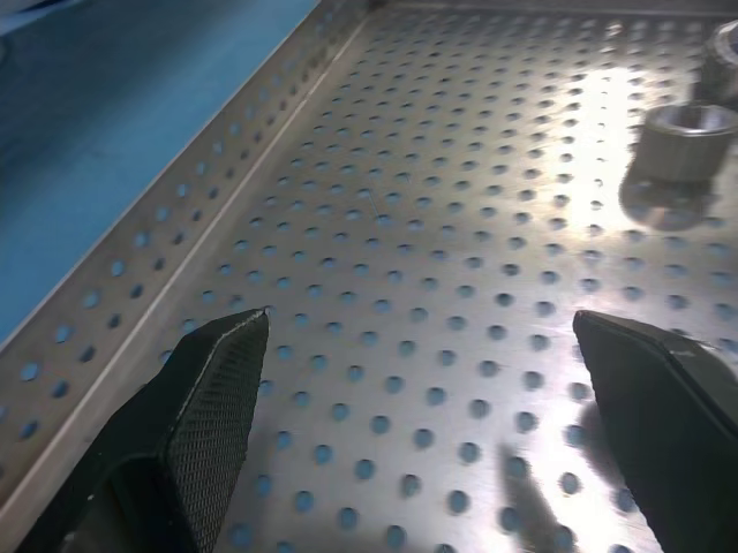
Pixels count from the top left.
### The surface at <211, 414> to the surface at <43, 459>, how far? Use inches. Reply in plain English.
Straight-line distance, the surface at <211, 414> to the surface at <43, 459>: 5.2 inches.

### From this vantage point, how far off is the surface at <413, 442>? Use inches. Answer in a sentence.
The distance between the lens and the surface at <413, 442> is 5.7 inches.

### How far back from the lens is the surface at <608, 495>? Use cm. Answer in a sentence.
The estimated depth of the surface at <608, 495> from the camera is 12.7 centimetres.

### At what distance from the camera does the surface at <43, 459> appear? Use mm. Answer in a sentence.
From the lens, the surface at <43, 459> is about 159 millimetres away.

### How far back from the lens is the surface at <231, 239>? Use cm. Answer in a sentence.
The surface at <231, 239> has a depth from the camera of 21.4 centimetres.

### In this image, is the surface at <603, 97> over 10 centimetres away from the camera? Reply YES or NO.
YES

